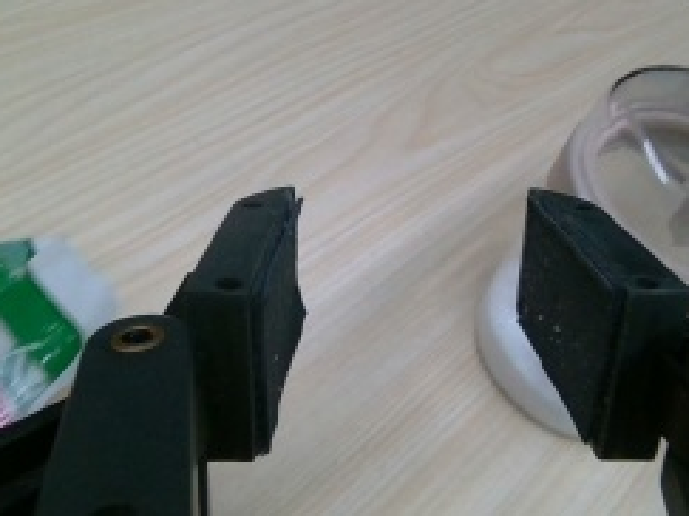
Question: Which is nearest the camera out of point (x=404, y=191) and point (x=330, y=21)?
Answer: Point (x=404, y=191)

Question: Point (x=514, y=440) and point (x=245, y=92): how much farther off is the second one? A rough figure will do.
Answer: 9 centimetres

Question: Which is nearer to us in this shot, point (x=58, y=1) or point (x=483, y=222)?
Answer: Point (x=483, y=222)

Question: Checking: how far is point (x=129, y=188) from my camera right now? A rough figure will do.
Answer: 26 centimetres

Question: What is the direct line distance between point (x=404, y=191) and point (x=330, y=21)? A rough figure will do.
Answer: 14 centimetres

